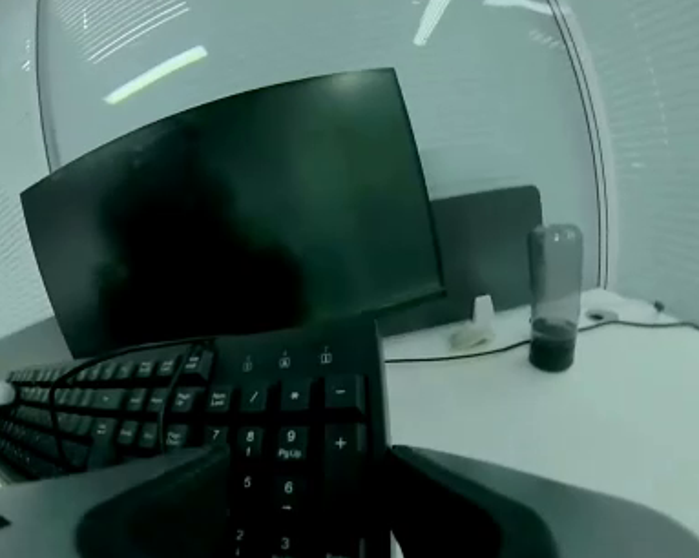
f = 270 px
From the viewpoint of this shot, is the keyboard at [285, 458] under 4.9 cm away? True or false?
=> false
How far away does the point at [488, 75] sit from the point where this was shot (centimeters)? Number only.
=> 47.7
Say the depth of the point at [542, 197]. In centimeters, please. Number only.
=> 53.7
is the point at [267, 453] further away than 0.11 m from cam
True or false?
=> false
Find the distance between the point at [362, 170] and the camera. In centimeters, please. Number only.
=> 37.9
